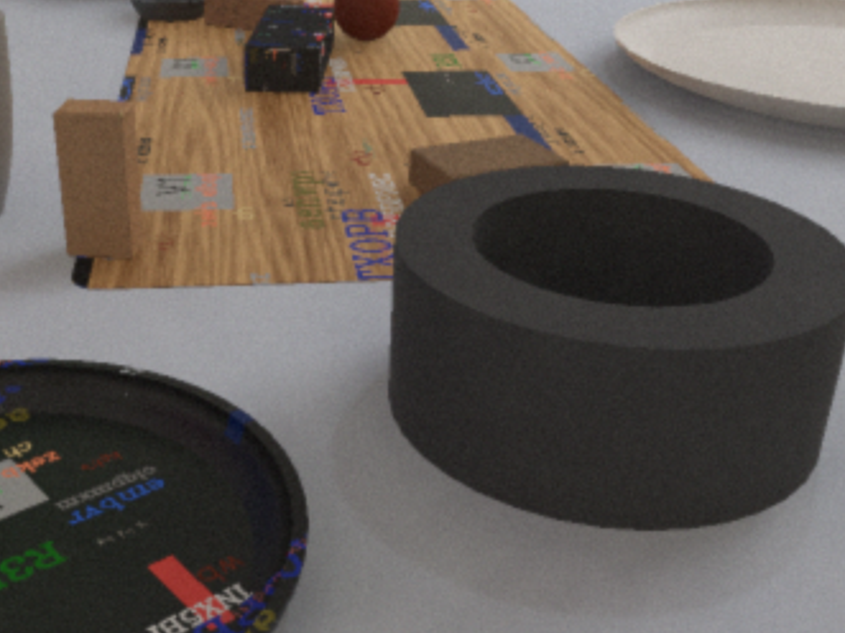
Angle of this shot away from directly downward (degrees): 63°
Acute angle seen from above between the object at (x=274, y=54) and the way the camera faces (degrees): 1°
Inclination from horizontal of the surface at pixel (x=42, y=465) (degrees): 0°
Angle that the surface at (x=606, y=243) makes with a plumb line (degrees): 0°
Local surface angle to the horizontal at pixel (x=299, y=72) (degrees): 90°
